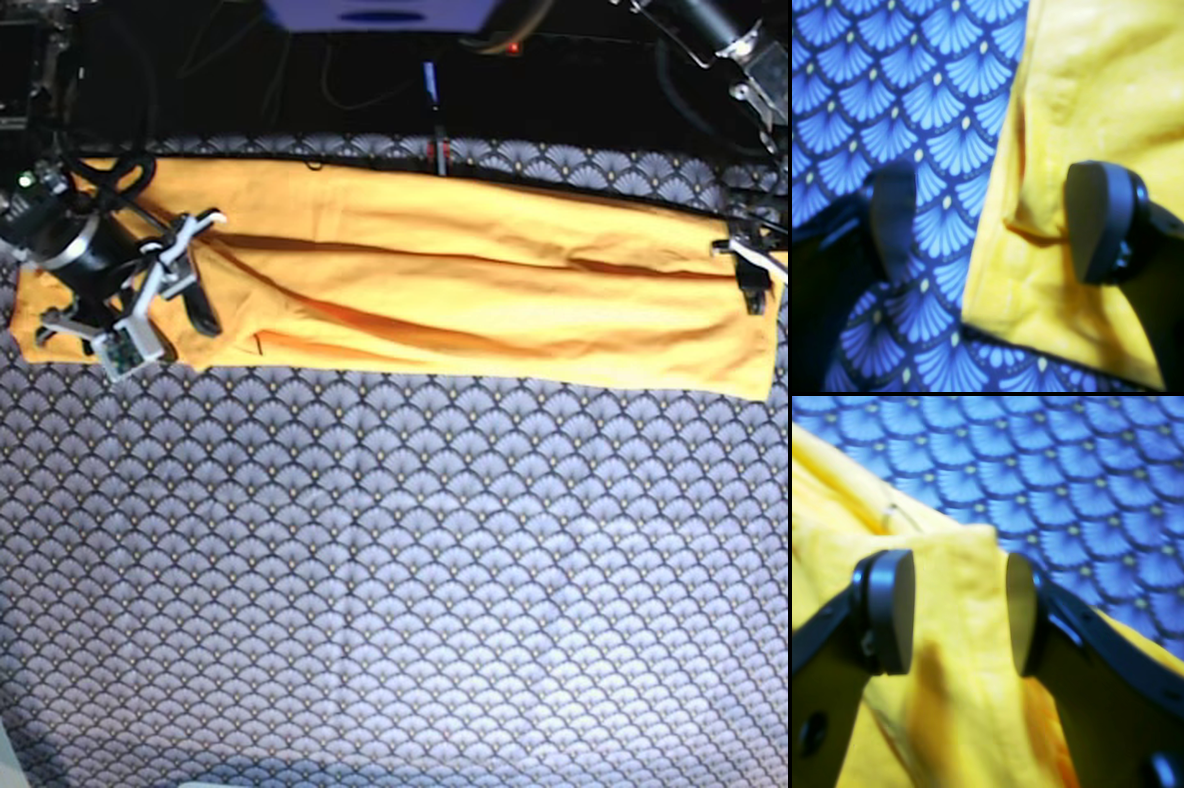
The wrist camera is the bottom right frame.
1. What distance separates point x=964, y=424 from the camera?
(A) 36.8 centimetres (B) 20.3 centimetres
(B) 20.3 centimetres
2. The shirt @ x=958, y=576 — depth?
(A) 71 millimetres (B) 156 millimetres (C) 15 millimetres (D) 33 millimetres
(B) 156 millimetres
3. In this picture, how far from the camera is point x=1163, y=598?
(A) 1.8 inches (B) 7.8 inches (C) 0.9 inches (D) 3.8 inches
(B) 7.8 inches
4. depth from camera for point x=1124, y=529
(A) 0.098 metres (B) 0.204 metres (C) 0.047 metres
(B) 0.204 metres
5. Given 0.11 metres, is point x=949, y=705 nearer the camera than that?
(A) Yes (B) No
(B) No
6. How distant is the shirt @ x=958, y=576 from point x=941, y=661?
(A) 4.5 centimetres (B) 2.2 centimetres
(A) 4.5 centimetres
